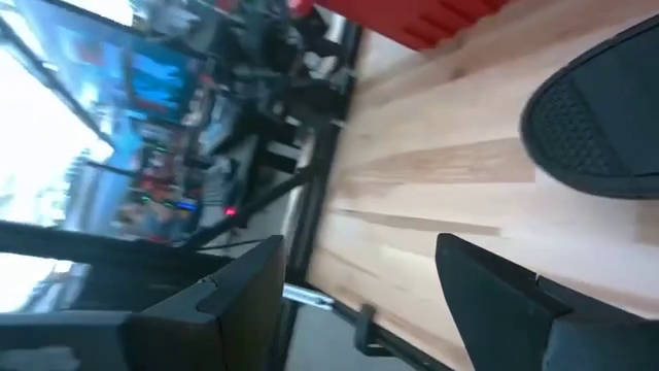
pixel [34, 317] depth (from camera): 0.036 m
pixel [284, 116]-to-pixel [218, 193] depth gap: 0.590 m
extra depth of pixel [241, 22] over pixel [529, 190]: 0.177 m
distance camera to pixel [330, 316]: 0.524 m
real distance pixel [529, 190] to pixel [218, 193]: 0.980 m
